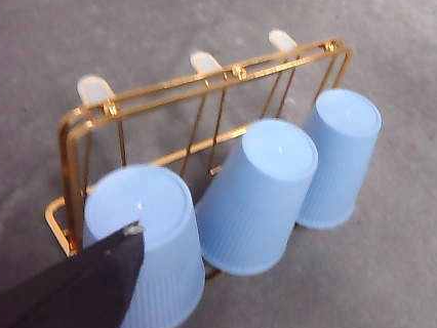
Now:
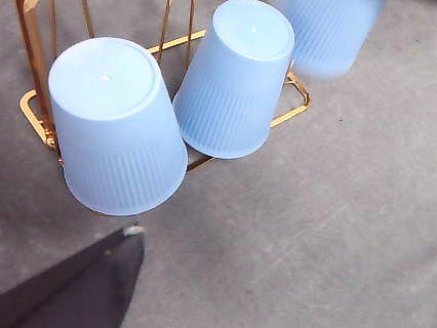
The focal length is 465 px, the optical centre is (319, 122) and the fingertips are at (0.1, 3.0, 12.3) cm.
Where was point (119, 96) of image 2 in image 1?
[152, 225]
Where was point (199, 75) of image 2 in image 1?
[225, 192]
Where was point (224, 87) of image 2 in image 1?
[249, 205]
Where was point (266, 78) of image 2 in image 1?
[289, 195]
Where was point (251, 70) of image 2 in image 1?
[276, 189]
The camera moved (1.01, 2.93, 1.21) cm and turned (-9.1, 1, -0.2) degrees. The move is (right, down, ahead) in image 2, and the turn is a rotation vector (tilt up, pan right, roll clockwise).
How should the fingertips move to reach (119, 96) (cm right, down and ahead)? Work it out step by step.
Match in image 1: (152, 225)
Lens distortion: small
With the camera's turn undone = (152, 225) rotated by (9.1, -1, 0.2) degrees = (146, 149)
Shift in y = 149 - 96 = 53 px
Pixels from centre = 149 - 122 = 27 px
Depth = (focal length * move down - pixels from centre * move ahead) / shift = (465 * 2.93 - 27 * 1.21) / 53 = (1362.45 - 32.67) / 53 = 1329.78 / 53 = 25.1 cm
Right of the camera = (x - centre x) * depth / focal length = (119 - 319) * 25.1 / 465 = -10.8 cm
Down from the camera = (y - centre y) * depth / focal length = (96 - 122) * 25.1 / 465 = -1.4 cm
Offset = (right, down, depth) - fingertips = (-10.8, -1.4, 25.1) - (0.1, 3.0, 12.3) = (-10.9, -4.4, 12.8) cm
Between the fingers? no
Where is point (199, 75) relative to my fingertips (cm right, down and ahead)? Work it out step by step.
Match in image 1: (225, 192)
Lens distortion: small
With the camera's turn undone = (225, 192) rotated by (9.1, -1, 0.2) degrees = (217, 117)
Shift in y = 117 - 75 = 42 px
Pixels from centre = 117 - 122 = -5 px
Depth = (focal length * move down - pixels from centre * move ahead) / shift = (465 * 2.93 - (-5) * 1.21) / 42 = (1362.45 - (-6.05)) / 42 = 1368.5 / 42 = 32.6 cm
Right of the camera = (x - centre x) * depth / focal length = (199 - 319) * 32.6 / 465 = -8.4 cm
Down from the camera = (y - centre y) * depth / focal length = (75 - 122) * 32.6 / 465 = -3.3 cm
Offset = (right, down, depth) - fingertips = (-8.4, -3.3, 32.6) - (0.1, 3.0, 12.3) = (-8.5, -6.3, 20.3) cm
Between the fingers? no
